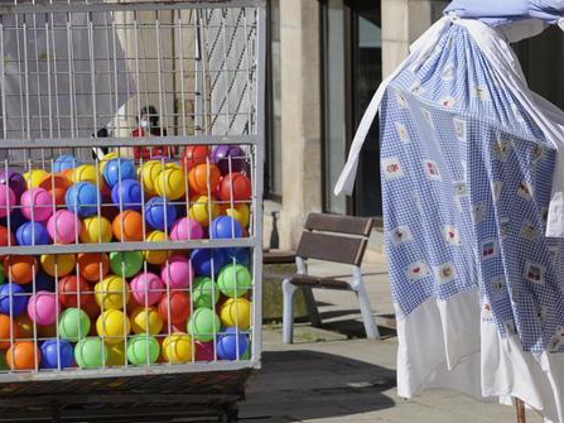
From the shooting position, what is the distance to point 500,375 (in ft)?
29.7

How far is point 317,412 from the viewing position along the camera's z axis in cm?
1233

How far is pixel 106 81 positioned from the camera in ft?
22.0

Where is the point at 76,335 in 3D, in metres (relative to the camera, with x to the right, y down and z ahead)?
(-0.48, 0.29, 5.85)

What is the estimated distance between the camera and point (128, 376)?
19.1 feet

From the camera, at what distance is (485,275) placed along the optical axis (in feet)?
29.4

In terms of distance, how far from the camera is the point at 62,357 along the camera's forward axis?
19.2ft

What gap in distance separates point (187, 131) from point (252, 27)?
0.34 m

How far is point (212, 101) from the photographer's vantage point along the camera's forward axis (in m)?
6.38

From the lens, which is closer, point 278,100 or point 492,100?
point 492,100

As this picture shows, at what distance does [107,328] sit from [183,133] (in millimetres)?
602

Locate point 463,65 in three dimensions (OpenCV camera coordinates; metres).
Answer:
(0.66, -0.53, 8.93)

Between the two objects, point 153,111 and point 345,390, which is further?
point 345,390

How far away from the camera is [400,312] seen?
9.02 meters

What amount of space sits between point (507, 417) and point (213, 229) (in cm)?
604

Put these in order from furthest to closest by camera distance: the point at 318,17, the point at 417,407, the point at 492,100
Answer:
the point at 318,17, the point at 417,407, the point at 492,100

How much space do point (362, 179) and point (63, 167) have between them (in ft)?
62.3

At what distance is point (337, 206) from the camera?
83.4 ft

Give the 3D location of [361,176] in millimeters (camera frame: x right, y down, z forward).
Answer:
(801, -357, 24954)

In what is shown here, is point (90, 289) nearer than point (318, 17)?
Yes

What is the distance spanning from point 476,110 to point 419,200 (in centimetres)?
41

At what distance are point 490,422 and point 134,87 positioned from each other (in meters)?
5.32

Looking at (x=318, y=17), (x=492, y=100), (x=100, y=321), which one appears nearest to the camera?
(x=100, y=321)
